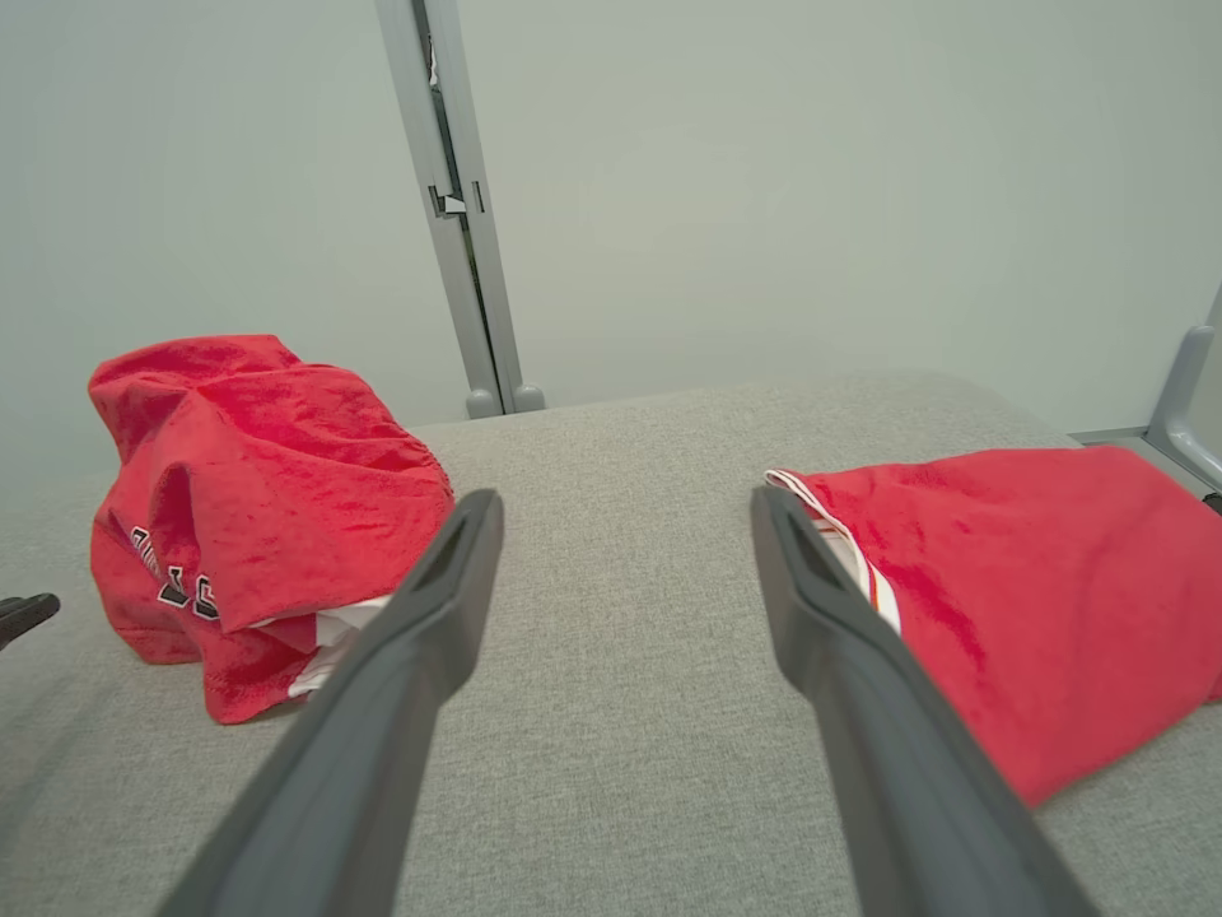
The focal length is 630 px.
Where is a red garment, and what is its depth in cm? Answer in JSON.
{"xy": [278, 504], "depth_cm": 26.6}
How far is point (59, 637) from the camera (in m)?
0.331
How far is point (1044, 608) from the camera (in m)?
0.261
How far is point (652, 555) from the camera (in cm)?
34.4
